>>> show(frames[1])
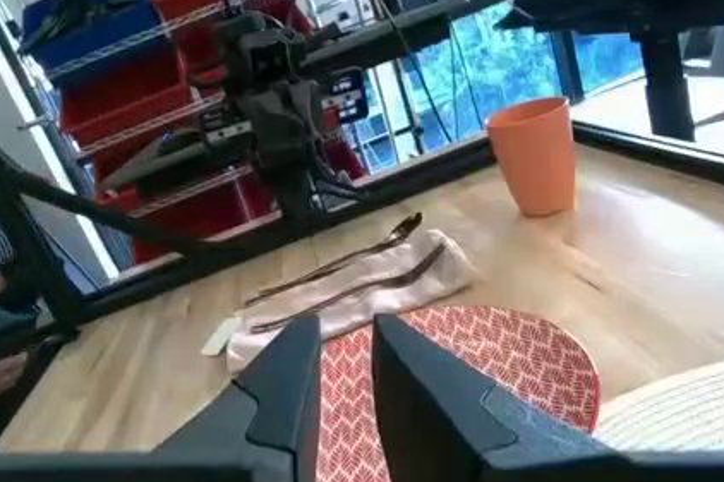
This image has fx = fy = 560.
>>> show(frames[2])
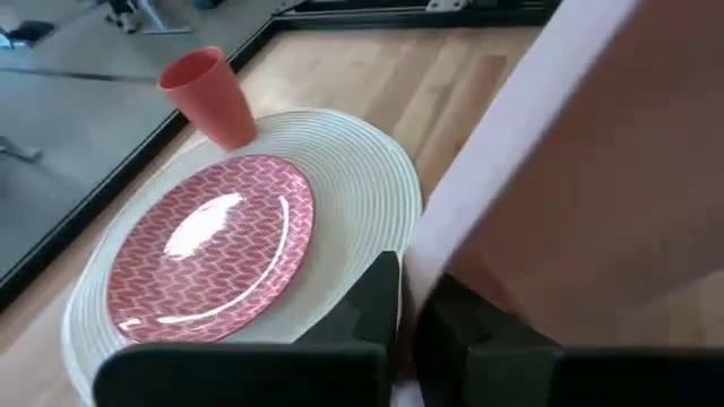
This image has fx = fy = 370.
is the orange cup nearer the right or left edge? Left.
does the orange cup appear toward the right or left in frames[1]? Right.
